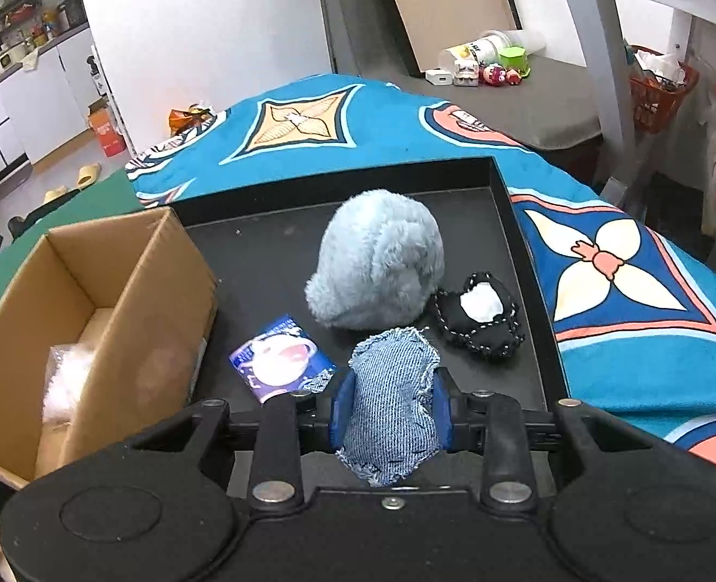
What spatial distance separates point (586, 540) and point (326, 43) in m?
1.76

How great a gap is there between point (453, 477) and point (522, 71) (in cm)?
68.9

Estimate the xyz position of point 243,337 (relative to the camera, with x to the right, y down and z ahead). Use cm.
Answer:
(-8.2, 3.3, 28.0)

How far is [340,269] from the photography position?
228mm

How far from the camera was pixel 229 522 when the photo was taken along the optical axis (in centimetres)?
4.9

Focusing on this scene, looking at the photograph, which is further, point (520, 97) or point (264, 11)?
point (264, 11)

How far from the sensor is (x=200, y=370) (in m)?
0.27

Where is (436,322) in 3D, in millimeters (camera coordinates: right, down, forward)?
(51, 21, 260)

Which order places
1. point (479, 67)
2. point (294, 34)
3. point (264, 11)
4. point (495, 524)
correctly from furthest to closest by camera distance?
1. point (294, 34)
2. point (264, 11)
3. point (479, 67)
4. point (495, 524)

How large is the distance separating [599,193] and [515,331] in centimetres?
51.6

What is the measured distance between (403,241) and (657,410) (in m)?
0.19

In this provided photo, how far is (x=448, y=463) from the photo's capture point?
0.647 ft

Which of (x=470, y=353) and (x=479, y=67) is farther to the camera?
(x=479, y=67)

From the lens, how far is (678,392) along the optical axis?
0.610 ft

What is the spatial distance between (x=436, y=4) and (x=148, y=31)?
1.05m

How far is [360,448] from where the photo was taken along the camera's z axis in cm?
12.6

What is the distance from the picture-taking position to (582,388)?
211 millimetres

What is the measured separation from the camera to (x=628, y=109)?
39.2cm

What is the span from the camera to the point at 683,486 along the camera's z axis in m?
0.04

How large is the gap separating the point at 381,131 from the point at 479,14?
0.50 meters

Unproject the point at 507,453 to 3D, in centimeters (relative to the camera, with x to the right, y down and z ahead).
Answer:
(2.7, 3.1, 6.7)

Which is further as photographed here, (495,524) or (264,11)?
(264,11)

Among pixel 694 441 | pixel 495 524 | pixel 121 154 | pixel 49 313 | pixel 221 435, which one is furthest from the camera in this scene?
pixel 121 154
